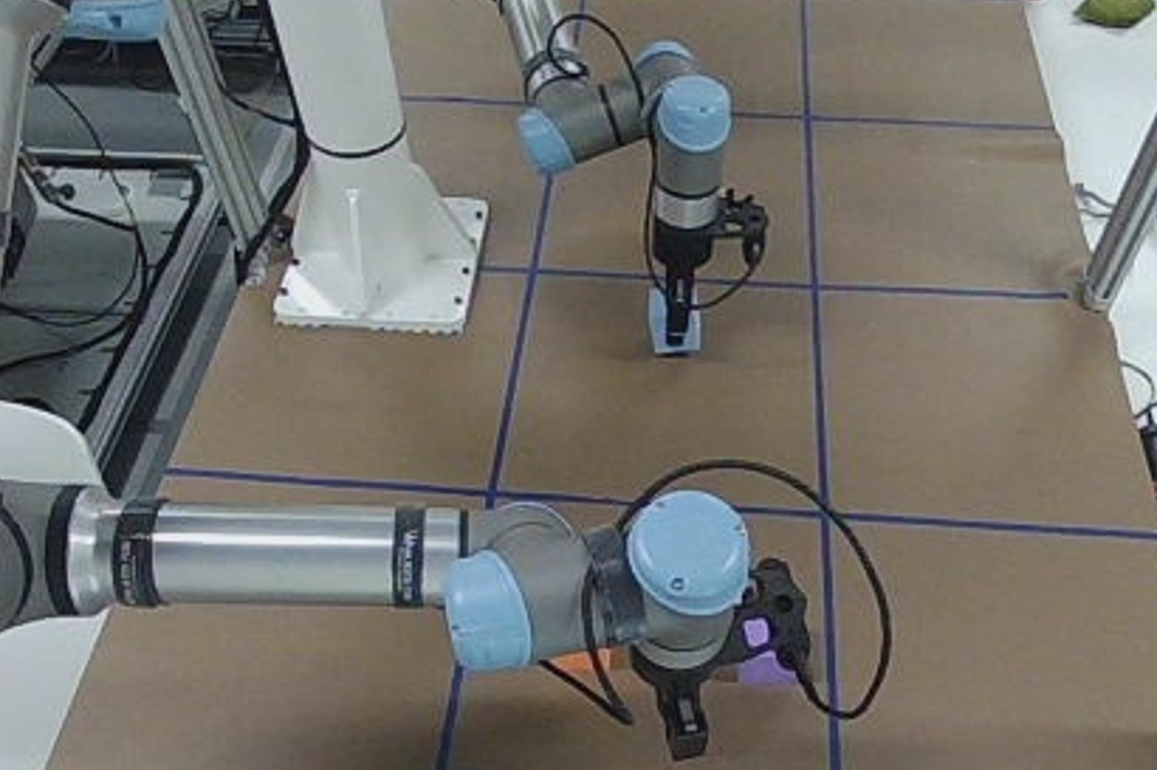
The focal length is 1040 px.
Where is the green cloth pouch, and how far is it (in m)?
(1110, 4), 2.041 m
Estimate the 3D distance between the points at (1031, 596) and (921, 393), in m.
0.317
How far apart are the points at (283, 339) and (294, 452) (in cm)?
20.2
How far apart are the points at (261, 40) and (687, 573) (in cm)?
92.6
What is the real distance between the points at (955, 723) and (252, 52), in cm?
107.0
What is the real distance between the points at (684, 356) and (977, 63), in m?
0.889
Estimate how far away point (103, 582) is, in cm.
72.3
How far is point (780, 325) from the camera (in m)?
1.416
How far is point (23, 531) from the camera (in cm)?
69.2
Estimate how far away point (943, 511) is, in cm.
123.5
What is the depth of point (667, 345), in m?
1.347
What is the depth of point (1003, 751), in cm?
106.3
